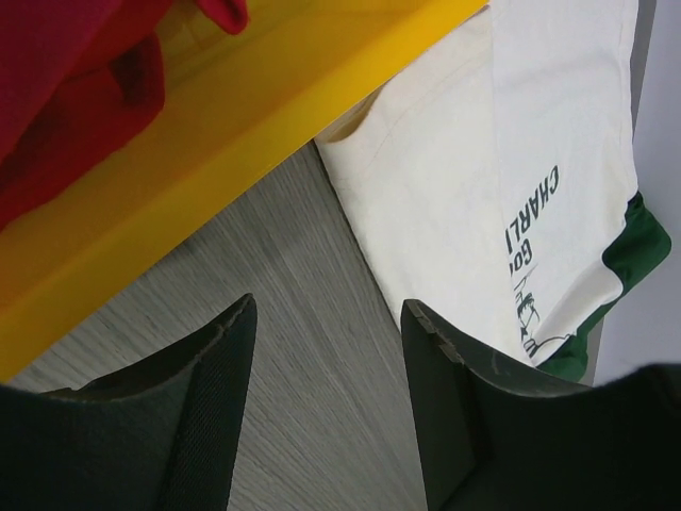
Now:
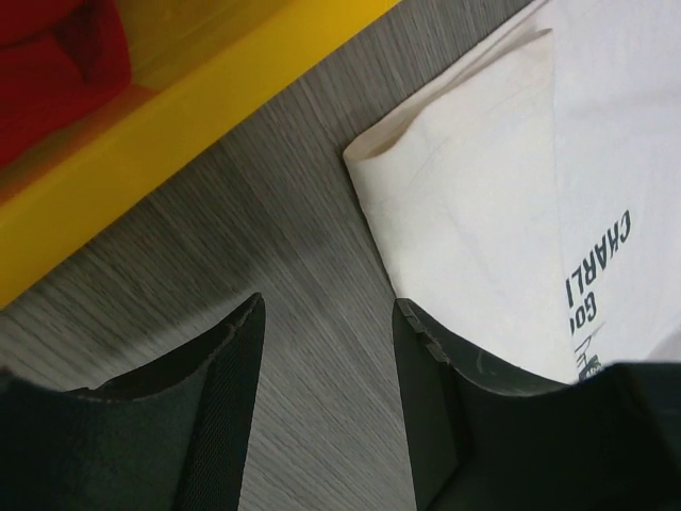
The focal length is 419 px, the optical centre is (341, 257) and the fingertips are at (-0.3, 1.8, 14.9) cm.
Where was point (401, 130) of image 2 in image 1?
[364, 111]
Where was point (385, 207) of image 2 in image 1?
[351, 181]
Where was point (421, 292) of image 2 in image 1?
[385, 252]
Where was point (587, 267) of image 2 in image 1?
[523, 218]
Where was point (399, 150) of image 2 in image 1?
[363, 130]
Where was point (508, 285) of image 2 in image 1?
[456, 240]
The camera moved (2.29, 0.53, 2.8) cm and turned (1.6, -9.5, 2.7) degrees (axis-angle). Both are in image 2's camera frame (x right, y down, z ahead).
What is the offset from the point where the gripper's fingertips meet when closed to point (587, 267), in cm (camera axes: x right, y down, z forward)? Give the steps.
In image 1: (523, 218)
Lens distortion: too large to triangulate
Depth by eye ≈ 31.3 cm
Right of the camera ≈ 18.6 cm
Down from the camera ≈ 0.7 cm
From the fingertips = (right, down, depth) - fingertips = (18.6, 0.7, 31.3) - (-0.3, 1.8, 14.9) = (18.9, -1.1, 16.4) cm
Between the fingers? no
